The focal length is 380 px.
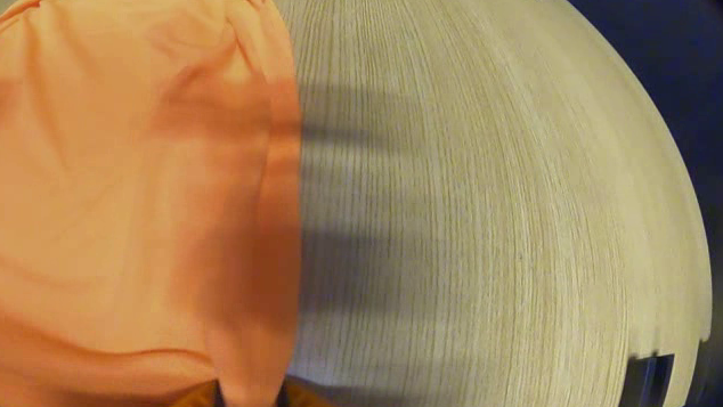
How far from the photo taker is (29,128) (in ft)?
0.45

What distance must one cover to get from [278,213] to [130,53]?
154mm

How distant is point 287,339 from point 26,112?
0.20 m

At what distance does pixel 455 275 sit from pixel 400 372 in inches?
2.14

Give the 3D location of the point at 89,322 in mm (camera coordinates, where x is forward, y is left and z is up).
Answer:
(111, 108, -55)

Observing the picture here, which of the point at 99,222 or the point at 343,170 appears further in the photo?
the point at 343,170

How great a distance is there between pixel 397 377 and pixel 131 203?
14.5 cm

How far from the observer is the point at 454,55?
24.7 centimetres

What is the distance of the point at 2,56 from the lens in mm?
153

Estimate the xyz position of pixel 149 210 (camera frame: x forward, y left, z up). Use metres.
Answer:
(0.138, 0.090, -0.002)

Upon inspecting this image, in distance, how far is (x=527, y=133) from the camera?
0.22 metres

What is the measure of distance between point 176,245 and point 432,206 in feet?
0.39

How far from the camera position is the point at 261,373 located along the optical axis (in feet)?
0.40

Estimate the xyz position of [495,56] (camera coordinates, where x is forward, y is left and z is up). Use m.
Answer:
(0.263, -0.118, 0.133)

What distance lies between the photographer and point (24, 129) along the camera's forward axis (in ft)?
0.45

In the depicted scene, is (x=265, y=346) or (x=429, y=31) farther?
(x=429, y=31)

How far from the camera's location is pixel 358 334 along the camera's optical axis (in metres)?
0.14

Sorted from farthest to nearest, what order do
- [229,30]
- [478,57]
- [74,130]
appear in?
[478,57] → [229,30] → [74,130]

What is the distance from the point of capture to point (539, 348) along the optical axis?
0.16 metres

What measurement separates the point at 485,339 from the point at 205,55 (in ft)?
0.74

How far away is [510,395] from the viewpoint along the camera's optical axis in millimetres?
147

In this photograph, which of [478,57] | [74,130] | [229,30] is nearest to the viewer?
[74,130]

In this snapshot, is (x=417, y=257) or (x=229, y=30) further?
(x=229, y=30)
